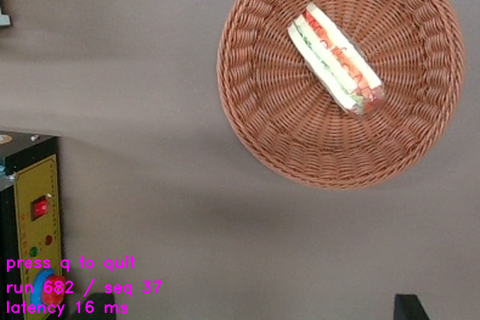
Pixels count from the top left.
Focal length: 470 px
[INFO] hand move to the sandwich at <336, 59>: right by 6.1 centimeters, up by 9.1 centimeters, forward by 37.5 centimeters
